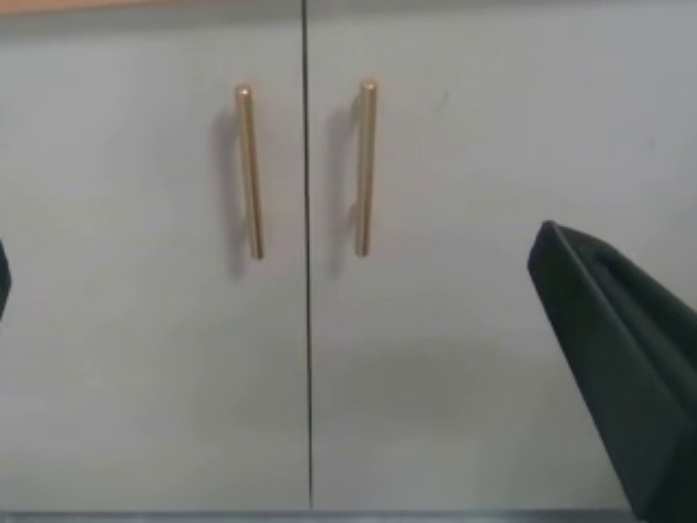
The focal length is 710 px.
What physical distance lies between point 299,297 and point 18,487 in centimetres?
45.5

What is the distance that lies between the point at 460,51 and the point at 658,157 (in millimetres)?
177

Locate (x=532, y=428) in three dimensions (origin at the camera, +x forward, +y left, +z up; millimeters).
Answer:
(780, -186, -173)

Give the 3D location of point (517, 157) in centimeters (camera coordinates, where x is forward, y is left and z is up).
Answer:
(52.6, -11.3, 7.2)

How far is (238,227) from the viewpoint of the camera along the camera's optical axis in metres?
0.542

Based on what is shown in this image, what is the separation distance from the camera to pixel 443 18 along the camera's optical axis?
446mm

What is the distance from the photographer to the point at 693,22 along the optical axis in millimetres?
469

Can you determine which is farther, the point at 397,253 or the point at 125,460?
the point at 125,460

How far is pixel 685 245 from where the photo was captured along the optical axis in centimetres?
61.3

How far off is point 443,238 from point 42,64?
31.9cm

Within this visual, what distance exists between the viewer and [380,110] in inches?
19.18

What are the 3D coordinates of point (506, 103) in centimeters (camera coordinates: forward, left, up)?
(49.2, -9.9, 10.3)

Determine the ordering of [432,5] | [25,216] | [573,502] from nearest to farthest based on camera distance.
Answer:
[432,5] → [25,216] → [573,502]

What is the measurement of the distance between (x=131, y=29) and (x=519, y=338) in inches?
17.00

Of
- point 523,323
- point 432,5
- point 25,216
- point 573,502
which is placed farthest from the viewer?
point 573,502

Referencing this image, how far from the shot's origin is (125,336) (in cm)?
61.7

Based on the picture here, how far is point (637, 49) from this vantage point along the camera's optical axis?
1.563 feet

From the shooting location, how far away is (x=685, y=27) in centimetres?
46.9

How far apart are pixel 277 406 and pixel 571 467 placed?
0.354 metres

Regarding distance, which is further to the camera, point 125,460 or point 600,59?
point 125,460

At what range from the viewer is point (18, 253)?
0.536 meters

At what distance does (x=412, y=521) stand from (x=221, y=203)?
0.633 metres

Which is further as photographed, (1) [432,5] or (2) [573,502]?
(2) [573,502]
